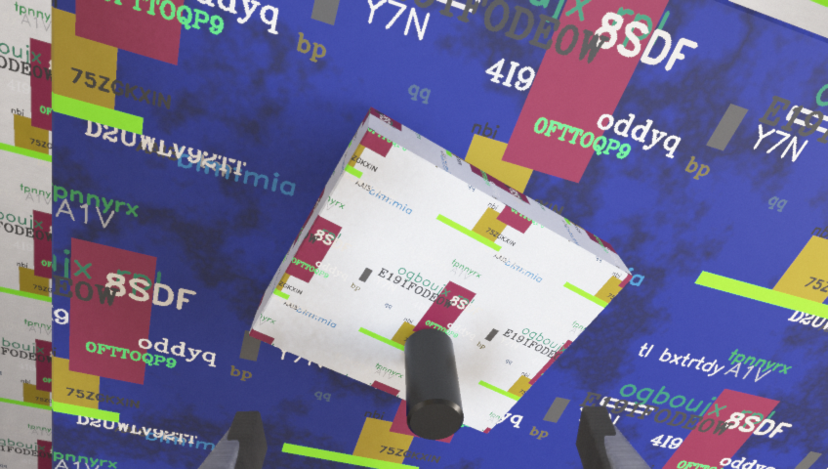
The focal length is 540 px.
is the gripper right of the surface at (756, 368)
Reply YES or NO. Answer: NO
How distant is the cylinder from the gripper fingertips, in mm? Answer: 78 millimetres
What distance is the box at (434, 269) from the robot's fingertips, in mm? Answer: 101 millimetres
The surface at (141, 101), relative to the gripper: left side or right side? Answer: left
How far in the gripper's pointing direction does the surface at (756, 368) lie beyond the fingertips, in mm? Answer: 139 millimetres
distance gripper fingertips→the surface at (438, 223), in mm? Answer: 101 millimetres
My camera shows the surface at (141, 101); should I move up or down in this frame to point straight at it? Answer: up
